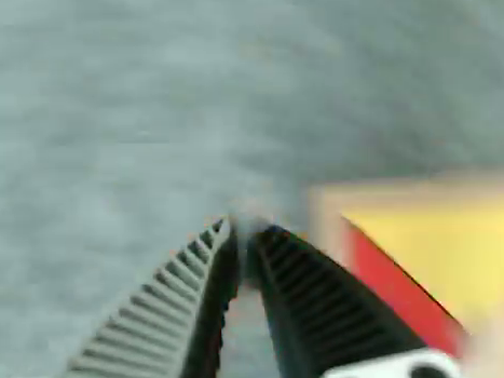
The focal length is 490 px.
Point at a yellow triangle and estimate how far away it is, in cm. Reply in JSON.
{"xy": [468, 250], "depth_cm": 19.3}
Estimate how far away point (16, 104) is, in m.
0.173
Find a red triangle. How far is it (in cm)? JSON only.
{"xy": [372, 266], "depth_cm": 18.7}
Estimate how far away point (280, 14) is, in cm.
18.6
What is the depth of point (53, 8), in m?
0.175
